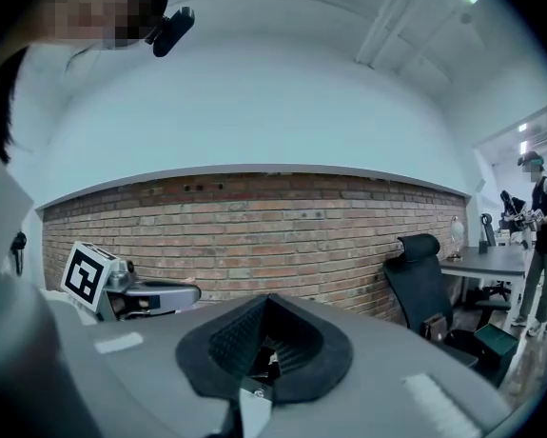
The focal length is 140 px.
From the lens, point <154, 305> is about 139 mm away.
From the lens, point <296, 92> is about 743 mm away.
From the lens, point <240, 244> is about 720 mm away.
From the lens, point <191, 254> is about 684 mm away.
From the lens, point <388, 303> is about 777 mm away.
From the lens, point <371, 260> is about 793 mm away.
